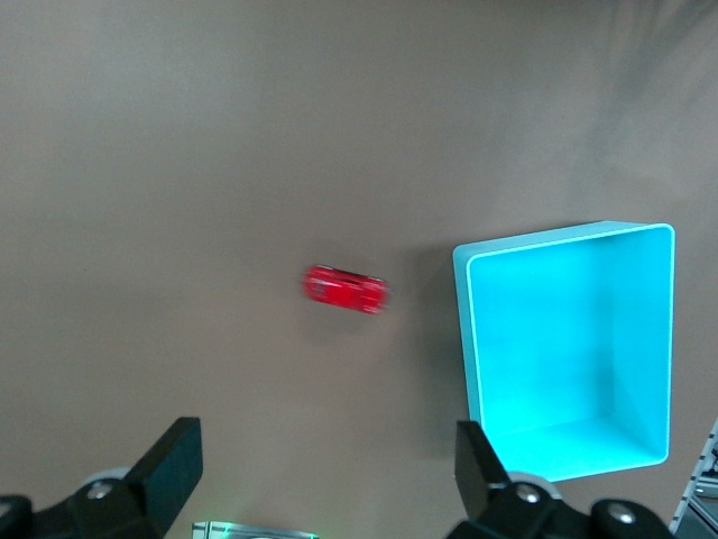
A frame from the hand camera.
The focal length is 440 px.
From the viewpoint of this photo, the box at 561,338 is 625 millimetres away.
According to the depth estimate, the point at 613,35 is 528 millimetres from the camera.
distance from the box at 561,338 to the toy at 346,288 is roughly 324 millimetres
